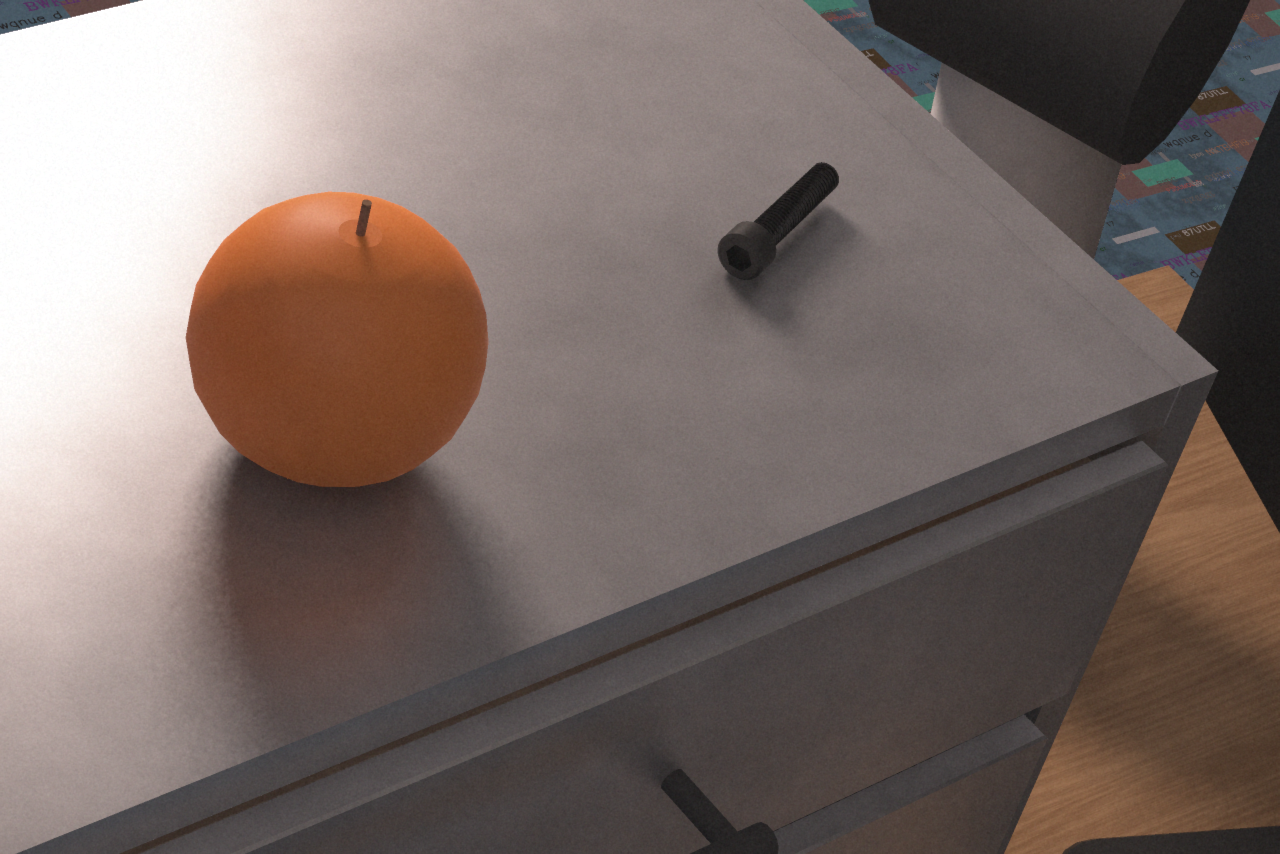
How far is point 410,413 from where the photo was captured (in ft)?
2.78

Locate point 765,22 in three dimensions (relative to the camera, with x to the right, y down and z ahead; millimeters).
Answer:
(41, -133, 1097)

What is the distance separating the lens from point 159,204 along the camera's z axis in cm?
95.8

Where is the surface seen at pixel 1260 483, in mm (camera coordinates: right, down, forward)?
(253, 23, 1359)

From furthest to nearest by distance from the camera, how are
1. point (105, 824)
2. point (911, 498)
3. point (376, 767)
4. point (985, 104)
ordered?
point (985, 104)
point (911, 498)
point (376, 767)
point (105, 824)

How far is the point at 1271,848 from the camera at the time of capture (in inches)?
55.16

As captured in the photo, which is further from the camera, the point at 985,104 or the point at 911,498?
the point at 985,104

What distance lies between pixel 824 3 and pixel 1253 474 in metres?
2.23

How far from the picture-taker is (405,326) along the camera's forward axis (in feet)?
2.76

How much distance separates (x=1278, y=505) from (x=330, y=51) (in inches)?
19.54

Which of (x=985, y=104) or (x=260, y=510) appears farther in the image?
(x=985, y=104)

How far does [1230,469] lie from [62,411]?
2.750ft

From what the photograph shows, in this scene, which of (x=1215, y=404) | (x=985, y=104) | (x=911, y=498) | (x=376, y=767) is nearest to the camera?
(x=376, y=767)

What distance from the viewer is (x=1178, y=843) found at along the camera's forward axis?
1391 mm

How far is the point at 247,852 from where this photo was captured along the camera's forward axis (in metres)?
0.81

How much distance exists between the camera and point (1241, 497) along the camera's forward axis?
1586mm

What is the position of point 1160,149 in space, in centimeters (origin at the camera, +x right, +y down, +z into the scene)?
(54.4, -29.0, 348.2)

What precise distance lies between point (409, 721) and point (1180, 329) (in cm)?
65.3

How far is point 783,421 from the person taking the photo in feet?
3.11

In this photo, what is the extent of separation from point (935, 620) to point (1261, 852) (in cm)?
47.7

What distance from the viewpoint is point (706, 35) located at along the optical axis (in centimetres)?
108.4

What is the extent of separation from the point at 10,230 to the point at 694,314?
19.8cm

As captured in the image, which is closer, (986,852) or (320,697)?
(320,697)
